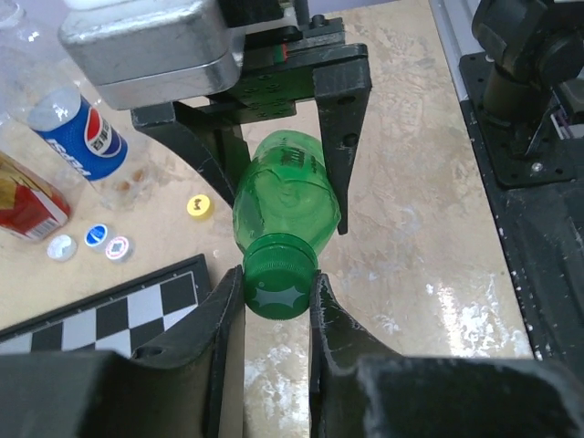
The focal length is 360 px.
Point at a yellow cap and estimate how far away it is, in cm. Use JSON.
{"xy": [199, 207], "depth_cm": 41.3}
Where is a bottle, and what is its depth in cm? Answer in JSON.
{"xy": [286, 213], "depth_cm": 16.4}
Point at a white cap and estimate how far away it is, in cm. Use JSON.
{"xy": [61, 248], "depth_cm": 41.9}
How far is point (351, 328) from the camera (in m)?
0.088
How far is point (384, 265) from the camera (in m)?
0.347
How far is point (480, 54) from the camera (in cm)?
44.4
